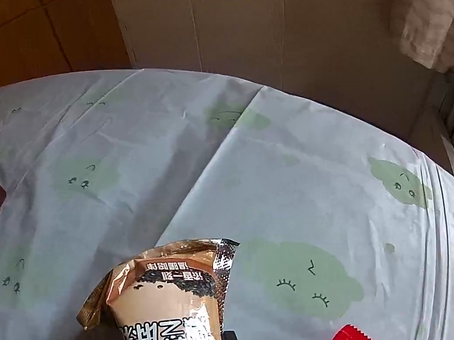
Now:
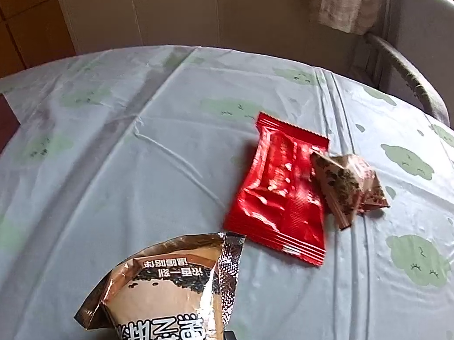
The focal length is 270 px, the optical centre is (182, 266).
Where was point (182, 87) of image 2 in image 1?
[226, 189]
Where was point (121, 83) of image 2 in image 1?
[136, 152]
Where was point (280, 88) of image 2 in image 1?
[376, 212]
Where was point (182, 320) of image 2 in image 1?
moved
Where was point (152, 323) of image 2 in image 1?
moved
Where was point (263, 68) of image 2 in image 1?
[354, 152]
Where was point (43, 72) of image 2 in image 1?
[56, 89]
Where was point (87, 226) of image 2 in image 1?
out of view
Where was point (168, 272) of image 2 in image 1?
moved
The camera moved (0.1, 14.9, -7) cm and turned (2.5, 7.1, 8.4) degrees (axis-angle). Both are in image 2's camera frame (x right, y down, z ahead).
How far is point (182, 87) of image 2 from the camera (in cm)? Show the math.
Match in image 1: (226, 189)
Lens distortion: too large to triangulate
Depth ~ 24.6 cm
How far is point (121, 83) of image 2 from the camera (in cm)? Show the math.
Match in image 1: (136, 152)
Lens distortion: too large to triangulate
Depth ~ 26.9 cm
